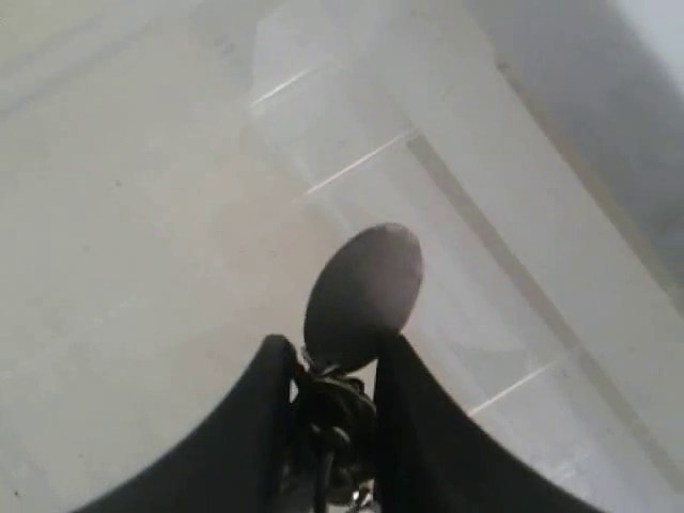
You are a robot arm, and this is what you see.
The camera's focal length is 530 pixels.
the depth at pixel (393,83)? The depth is 29.8 cm.
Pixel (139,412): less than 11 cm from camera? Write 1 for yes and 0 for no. 0
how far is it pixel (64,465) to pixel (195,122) My estimate is 17.6 cm.
